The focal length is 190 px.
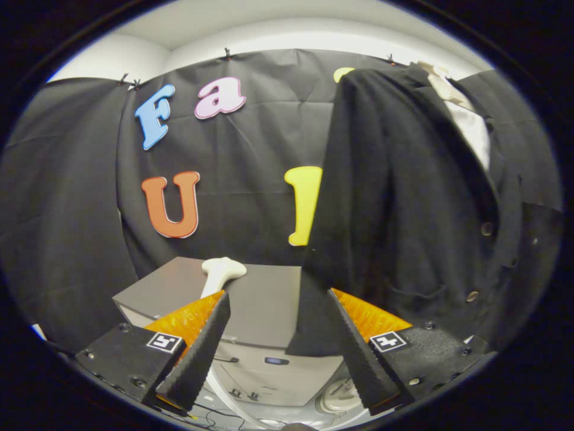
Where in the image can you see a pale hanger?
(445,84)

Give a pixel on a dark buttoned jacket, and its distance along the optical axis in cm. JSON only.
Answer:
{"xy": [406, 197], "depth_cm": 18.9}

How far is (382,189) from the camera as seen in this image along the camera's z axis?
21.1cm

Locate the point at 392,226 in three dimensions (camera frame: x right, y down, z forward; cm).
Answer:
(12.8, 1.5, 20.8)

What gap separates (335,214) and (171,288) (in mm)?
403

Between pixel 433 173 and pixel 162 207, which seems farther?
pixel 162 207

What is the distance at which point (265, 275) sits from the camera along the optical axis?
17.94 inches

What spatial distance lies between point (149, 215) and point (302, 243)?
0.645 metres

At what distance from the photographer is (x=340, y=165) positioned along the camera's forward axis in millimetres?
241

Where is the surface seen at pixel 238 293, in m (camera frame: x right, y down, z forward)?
(-0.103, 0.189, 0.370)

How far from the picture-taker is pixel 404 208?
191mm

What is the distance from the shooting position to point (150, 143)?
0.583 meters

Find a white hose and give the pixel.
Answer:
(218, 389)

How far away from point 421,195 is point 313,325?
24.0cm

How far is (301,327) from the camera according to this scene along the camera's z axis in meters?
0.232

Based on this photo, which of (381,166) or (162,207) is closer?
(381,166)

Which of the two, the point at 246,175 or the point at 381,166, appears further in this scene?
the point at 246,175

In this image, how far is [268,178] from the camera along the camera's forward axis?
63.8 cm

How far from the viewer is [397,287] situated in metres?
0.196

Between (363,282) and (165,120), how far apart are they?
0.883m

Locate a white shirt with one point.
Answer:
(472, 129)
